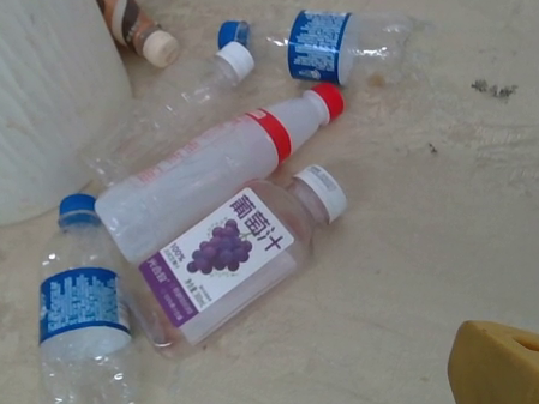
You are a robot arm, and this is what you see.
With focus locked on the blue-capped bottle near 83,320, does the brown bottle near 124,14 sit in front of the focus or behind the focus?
behind the focus
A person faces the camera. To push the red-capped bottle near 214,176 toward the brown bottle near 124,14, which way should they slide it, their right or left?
right
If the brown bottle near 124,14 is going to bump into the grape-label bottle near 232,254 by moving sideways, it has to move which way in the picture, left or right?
right
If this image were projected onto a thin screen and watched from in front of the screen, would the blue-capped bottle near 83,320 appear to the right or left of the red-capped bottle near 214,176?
left
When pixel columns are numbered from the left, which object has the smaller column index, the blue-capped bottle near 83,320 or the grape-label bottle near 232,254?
the blue-capped bottle
